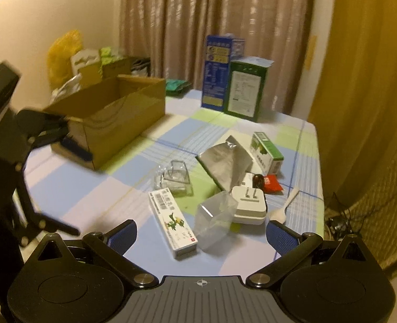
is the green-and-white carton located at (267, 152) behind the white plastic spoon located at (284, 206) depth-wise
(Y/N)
Y
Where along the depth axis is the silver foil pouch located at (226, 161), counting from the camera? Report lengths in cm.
roughly 36.2 centimetres
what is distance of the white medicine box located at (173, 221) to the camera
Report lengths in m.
roughly 0.307 metres
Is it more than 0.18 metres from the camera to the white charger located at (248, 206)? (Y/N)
Y
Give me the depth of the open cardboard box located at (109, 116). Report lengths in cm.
roughly 41.3 centimetres
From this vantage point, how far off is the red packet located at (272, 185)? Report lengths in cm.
roughly 40.6 centimetres
